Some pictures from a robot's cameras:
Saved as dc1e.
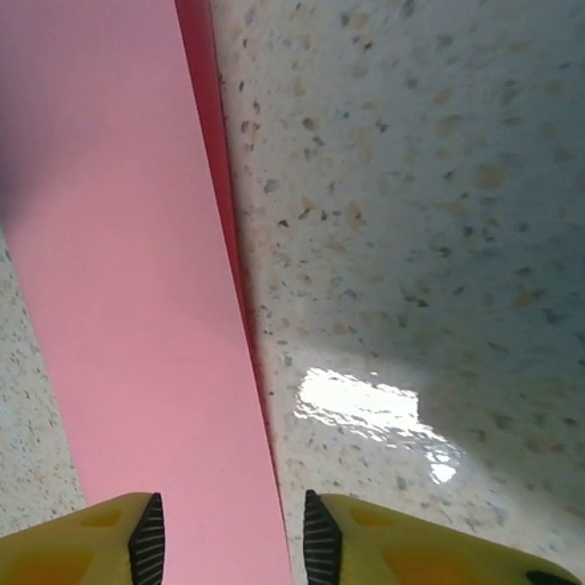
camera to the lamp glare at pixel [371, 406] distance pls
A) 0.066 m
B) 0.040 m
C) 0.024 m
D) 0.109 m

D

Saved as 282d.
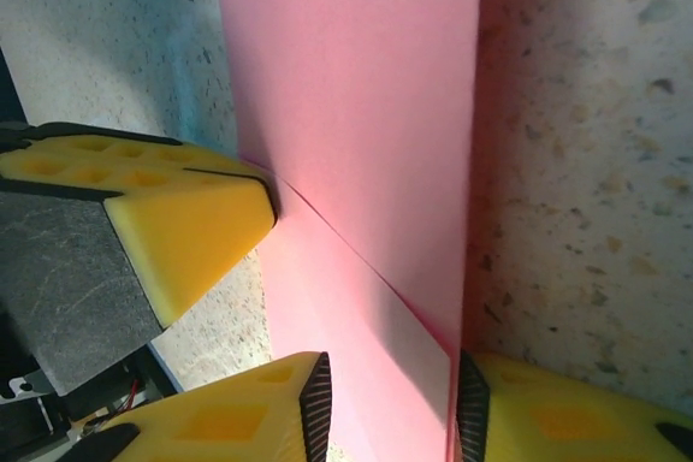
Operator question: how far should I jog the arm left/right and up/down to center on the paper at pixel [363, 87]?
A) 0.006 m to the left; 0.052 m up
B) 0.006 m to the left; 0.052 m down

A

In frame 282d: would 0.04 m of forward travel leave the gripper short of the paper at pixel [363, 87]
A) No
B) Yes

A

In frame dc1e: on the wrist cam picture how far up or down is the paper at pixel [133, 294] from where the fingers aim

0.014 m up

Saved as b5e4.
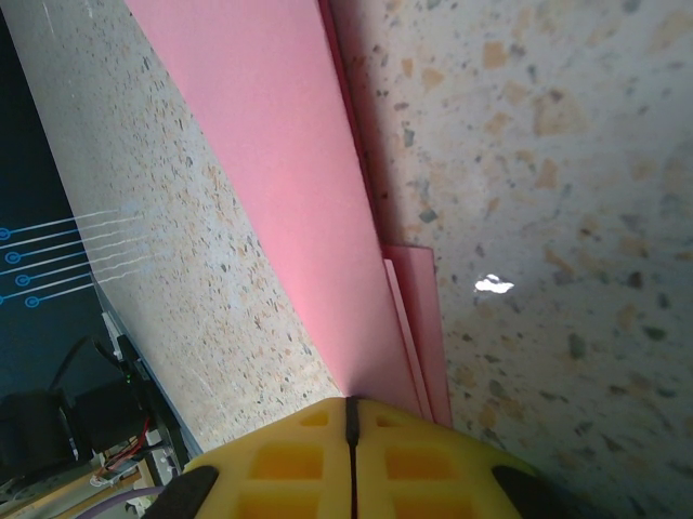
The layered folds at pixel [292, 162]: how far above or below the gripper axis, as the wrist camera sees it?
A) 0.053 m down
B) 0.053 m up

B

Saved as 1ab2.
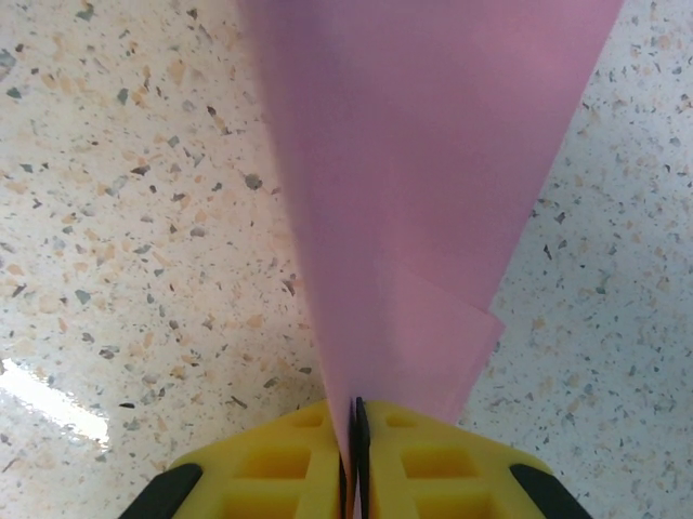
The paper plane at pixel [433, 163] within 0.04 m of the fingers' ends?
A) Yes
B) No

B

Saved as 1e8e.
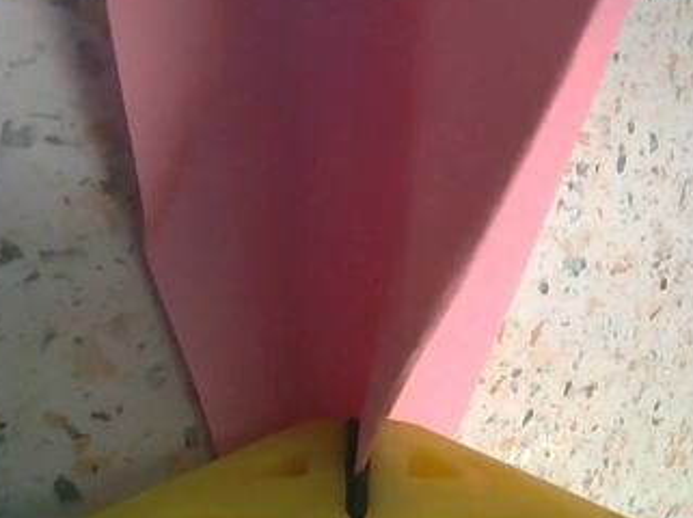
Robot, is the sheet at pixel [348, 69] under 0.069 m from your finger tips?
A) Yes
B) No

A

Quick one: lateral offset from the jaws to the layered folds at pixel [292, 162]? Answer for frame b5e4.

0.012 m to the left

